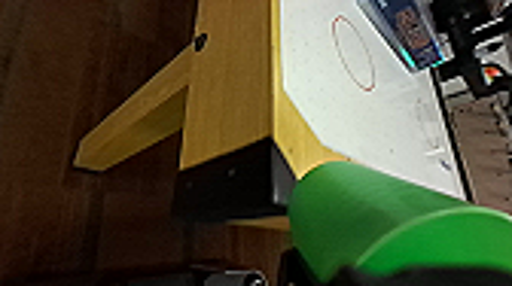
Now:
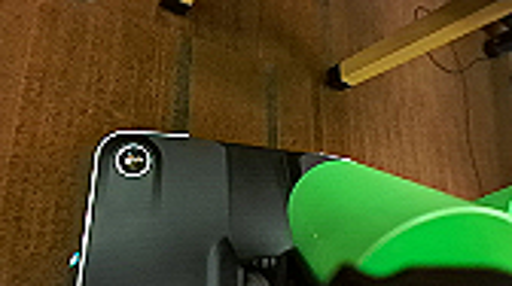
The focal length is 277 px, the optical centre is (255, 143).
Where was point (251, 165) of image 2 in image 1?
out of view
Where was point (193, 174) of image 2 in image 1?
out of view
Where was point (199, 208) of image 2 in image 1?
out of view
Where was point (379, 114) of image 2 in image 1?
hidden
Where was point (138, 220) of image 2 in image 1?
out of view
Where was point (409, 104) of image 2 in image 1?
hidden
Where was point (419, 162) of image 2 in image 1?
hidden
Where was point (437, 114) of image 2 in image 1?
hidden
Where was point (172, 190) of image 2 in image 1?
out of view
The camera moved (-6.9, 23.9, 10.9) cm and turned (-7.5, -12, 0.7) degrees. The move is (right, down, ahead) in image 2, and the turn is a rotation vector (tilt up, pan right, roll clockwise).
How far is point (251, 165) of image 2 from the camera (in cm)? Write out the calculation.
Match in image 1: out of view, so can't triangulate
Estimated depth ≈ 60.3 cm
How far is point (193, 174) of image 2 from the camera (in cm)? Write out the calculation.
Match in image 1: out of view, so can't triangulate
Estimated depth ≈ 51.7 cm
